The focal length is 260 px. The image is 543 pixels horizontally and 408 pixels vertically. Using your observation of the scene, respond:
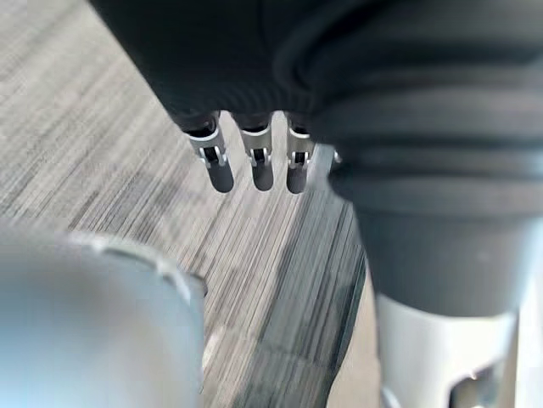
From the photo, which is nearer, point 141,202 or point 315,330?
point 141,202

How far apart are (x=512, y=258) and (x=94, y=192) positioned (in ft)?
1.975

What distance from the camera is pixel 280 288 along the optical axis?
588 mm

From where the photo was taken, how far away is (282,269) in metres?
0.600

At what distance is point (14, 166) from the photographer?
46.0 centimetres

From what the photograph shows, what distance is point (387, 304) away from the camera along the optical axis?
0.071m

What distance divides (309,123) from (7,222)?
0.607 m

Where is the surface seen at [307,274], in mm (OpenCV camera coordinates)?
(70, 151, 618)

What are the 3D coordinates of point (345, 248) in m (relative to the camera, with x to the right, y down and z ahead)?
(0.175, 0.095, 0.670)

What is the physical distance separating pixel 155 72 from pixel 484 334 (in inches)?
4.36

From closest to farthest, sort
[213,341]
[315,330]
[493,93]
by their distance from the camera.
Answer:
[493,93]
[213,341]
[315,330]

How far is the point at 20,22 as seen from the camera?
51.0 centimetres

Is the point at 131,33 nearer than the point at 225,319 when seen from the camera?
Yes

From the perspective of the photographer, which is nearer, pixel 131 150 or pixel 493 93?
pixel 493 93

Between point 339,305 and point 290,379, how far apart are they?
7.71 inches

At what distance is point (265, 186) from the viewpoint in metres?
0.203

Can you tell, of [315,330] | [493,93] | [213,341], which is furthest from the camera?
[315,330]

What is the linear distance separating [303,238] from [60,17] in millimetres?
725

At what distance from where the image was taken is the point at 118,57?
1.877ft

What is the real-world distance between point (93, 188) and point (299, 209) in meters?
0.442

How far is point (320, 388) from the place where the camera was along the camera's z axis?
57.1 cm

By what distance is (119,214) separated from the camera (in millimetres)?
504

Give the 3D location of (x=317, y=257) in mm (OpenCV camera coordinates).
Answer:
(97, 112, 637)
